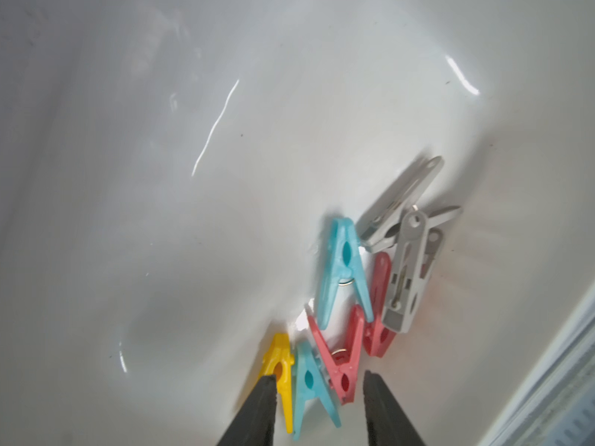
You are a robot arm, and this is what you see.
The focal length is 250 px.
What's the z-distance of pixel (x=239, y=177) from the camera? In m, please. Approx. 0.122 m.
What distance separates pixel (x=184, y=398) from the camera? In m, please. Approx. 0.139 m.
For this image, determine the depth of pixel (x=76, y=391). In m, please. Approx. 0.128 m.
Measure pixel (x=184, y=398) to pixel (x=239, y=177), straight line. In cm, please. Approx. 12.1 cm.
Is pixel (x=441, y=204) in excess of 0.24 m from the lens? No.
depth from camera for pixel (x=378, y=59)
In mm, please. Approx. 123 mm.
